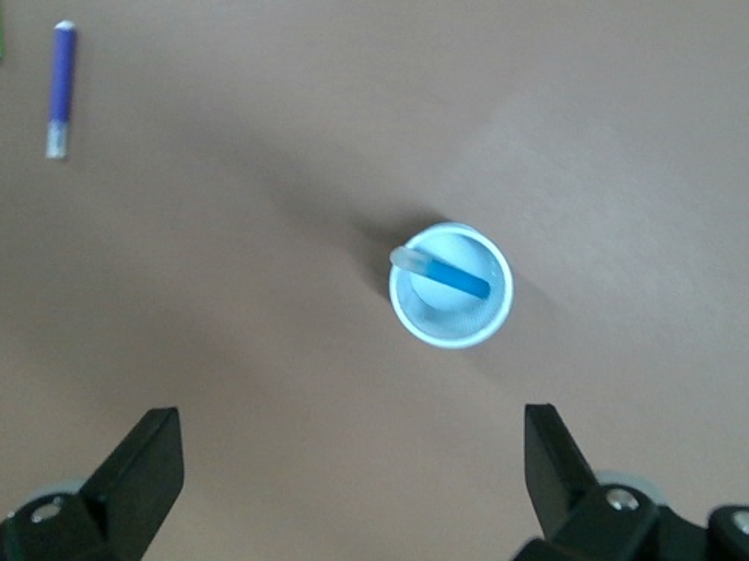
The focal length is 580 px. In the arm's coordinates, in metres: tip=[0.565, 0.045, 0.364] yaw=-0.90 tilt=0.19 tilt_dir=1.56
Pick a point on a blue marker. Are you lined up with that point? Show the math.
Blue marker: pixel (406, 259)
Spot straight below the gripper: (429, 280)
Offset right in the picture ≈ -0.014 m
Offset up in the picture ≈ 0.019 m
Picture right, in the arm's axes = (cos(yaw), sin(yaw)) = (cos(-0.90), sin(-0.90)) = (0.622, -0.783)
Picture up, in the arm's axes = (-sin(yaw), cos(yaw)) = (0.783, 0.622)
Move = offset right × picture right + offset up × picture up = -0.014 × (0.622, -0.783) + 0.019 × (0.783, 0.622) = (0.006, 0.023) m
Goal = tip + move = (0.565, 0.045) + (0.006, 0.023) = (0.571, 0.068) m
Distance to move = √(0.006² + 0.023²) = 0.024 m
Lined up (within 0.02 m)? 0.024 ≥ 0.02, so no
